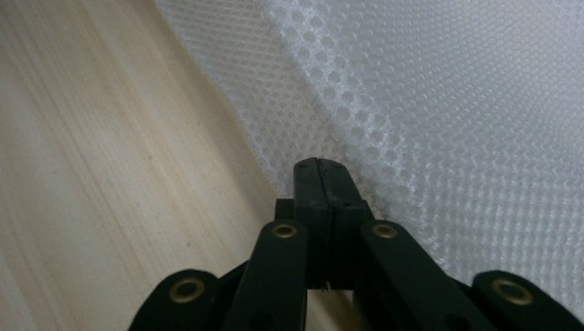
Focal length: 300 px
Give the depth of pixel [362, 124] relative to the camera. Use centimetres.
10.3 centimetres.
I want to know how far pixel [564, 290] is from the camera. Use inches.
4.0 inches.
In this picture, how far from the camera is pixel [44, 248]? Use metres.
0.104 metres.
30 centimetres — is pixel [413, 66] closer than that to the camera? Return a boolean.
True
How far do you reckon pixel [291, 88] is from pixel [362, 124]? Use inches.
1.1 inches.
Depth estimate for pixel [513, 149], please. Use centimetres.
11.0 centimetres.
